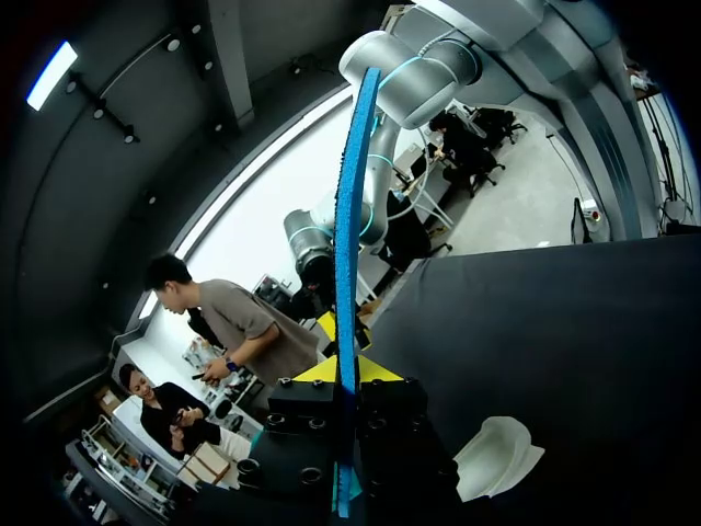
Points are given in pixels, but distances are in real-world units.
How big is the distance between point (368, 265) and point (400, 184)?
1310 millimetres

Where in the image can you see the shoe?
(498,454)

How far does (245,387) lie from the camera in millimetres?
2503

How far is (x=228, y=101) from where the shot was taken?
1.856 meters

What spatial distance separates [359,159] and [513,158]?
3665 millimetres

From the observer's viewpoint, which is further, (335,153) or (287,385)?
(335,153)

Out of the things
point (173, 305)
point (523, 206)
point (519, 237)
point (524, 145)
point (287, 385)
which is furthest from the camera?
point (524, 145)

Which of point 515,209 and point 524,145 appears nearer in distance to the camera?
point 515,209

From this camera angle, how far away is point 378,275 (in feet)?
10.765

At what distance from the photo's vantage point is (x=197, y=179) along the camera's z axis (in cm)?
244.3

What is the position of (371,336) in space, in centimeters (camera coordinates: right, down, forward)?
(8.7, 25.9, 84.9)

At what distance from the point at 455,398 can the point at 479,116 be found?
4.282 meters

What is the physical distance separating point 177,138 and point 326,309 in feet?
9.848

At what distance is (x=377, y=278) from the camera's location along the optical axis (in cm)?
327.7

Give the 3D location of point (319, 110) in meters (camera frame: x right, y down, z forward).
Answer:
(-0.443, -2.373, 2.867)

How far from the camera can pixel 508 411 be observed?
0.244 meters

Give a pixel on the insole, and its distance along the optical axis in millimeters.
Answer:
(348, 252), 84 millimeters

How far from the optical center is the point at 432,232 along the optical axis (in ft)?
10.970

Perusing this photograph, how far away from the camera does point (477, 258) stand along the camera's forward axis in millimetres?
621
